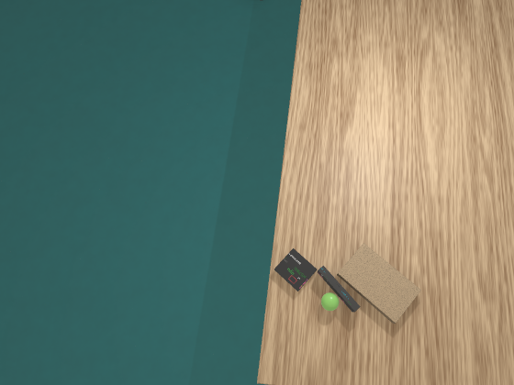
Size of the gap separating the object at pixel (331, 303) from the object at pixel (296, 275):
5.3 cm
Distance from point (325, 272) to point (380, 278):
13.4 cm
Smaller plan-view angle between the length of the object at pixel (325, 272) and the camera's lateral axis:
51 degrees
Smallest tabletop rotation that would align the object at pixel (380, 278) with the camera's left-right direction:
44 degrees
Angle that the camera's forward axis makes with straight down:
22 degrees
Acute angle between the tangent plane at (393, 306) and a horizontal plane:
0 degrees
